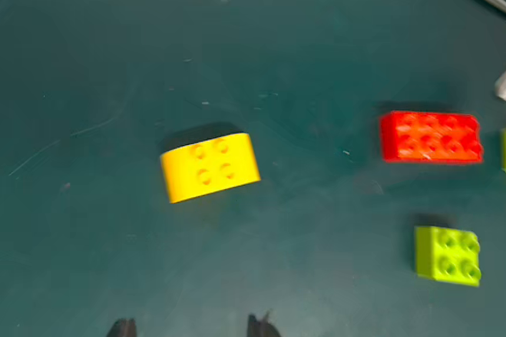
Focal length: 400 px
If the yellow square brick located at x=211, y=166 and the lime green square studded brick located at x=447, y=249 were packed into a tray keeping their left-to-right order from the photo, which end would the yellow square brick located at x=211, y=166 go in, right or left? left
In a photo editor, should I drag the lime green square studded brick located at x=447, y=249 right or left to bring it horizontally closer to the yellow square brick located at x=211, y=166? left
